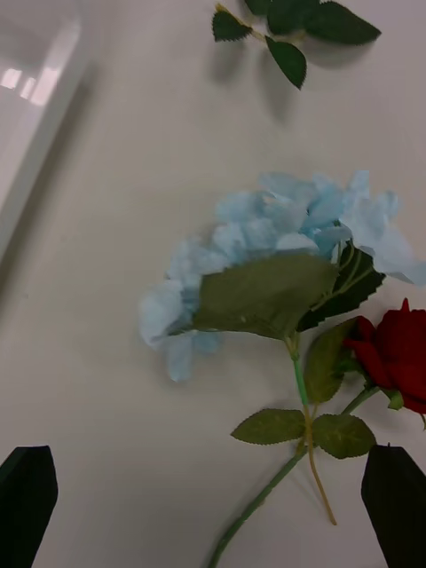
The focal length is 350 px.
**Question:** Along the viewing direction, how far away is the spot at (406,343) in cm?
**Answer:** 24.5 cm

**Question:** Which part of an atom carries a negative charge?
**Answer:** The electron

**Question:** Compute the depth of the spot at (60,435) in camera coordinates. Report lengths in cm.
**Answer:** 25.6 cm

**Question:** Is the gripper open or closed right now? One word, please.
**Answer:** Open

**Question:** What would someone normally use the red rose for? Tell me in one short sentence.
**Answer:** It is normally used for decoration or given as a gift.

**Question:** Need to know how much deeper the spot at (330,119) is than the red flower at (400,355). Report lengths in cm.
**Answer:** 4.9 cm

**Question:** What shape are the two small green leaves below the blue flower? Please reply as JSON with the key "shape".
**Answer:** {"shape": "oval"}

